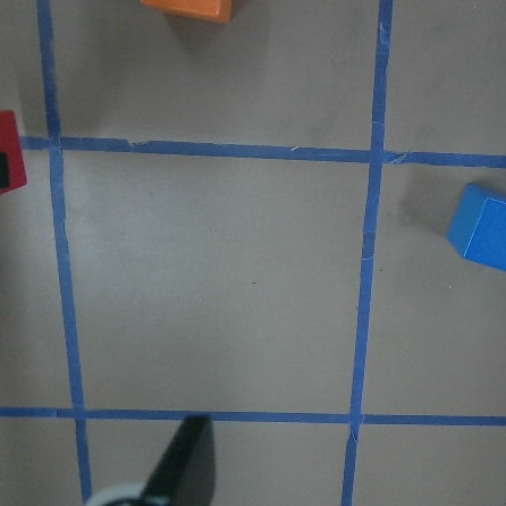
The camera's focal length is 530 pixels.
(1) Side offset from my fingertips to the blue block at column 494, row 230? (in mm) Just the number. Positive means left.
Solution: -104
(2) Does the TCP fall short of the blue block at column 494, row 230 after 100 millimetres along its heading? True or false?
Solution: True.
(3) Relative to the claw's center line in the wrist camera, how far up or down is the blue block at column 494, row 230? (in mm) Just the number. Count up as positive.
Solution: 35
